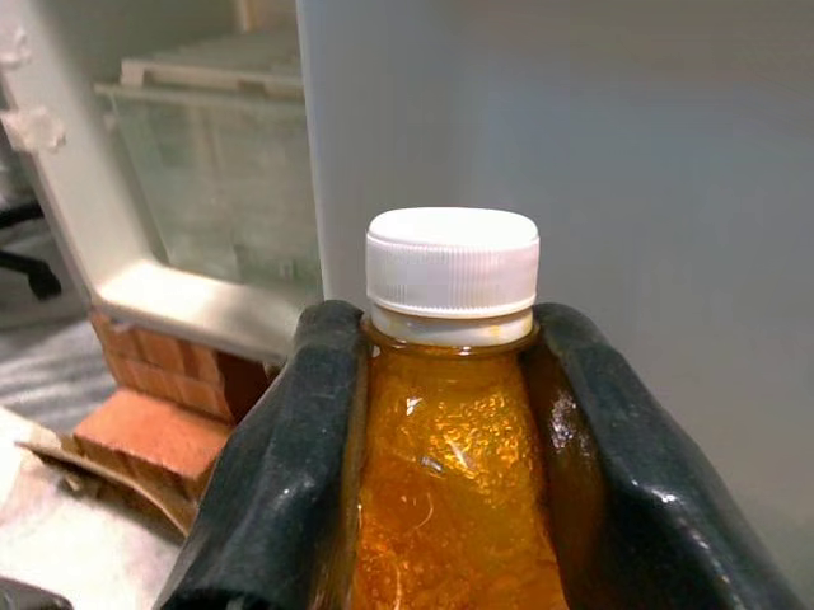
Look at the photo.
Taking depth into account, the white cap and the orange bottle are 3.4 cm apart.
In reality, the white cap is 2.6 cm wide.
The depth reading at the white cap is 7.1 cm.
